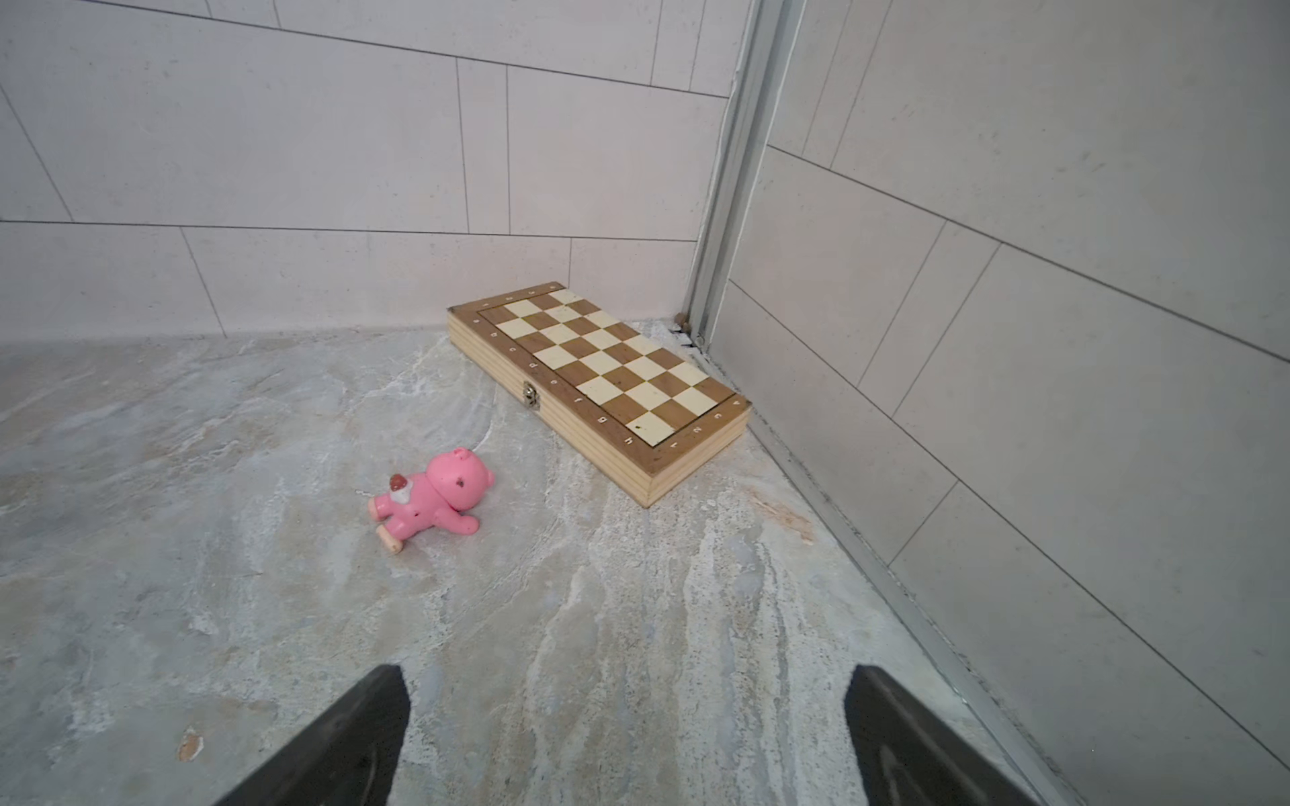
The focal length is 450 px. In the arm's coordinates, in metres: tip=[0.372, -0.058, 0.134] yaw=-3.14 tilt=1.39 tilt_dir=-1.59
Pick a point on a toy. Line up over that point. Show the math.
Toy: pixel (428, 506)
Where the gripper would land: below the image
Error right in the image ≈ -0.094 m
Error up in the image ≈ 0.132 m
Image right, in the arm's axes = (cos(yaw), sin(yaw)) = (cos(-3.14), sin(-3.14)) = (-1.000, -0.002)
Image up, in the arm's axes = (-sin(yaw), cos(yaw)) = (0.002, -1.000)
Move = error right × image right + error up × image up = -0.094 × (-1.000, -0.002) + 0.132 × (0.002, -1.000) = (0.094, -0.132) m
New position = tip + move = (0.372, -0.058) + (0.094, -0.132) = (0.466, -0.190) m
Distance to move = √(0.094² + (-0.132)²) = 0.162 m
Lined up already (within 0.02 m)? 0.162 ≥ 0.02, so no
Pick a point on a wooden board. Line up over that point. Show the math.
Wooden board: pixel (600, 370)
Where the gripper would land: below the image
Error right in the image ≈ -0.005 m
Error up in the image ≈ 0.264 m
Image right, in the arm's axes = (cos(yaw), sin(yaw)) = (cos(-3.14), sin(-3.14)) = (-1.000, -0.002)
Image up, in the arm's axes = (-sin(yaw), cos(yaw)) = (0.002, -1.000)
Move = error right × image right + error up × image up = -0.005 × (-1.000, -0.002) + 0.264 × (0.002, -1.000) = (0.006, -0.264) m
New position = tip + move = (0.372, -0.058) + (0.006, -0.264) = (0.378, -0.322) m
Distance to move = √(0.006² + (-0.264)²) = 0.264 m
Lined up already (within 0.02 m)? 0.264 ≥ 0.02, so no
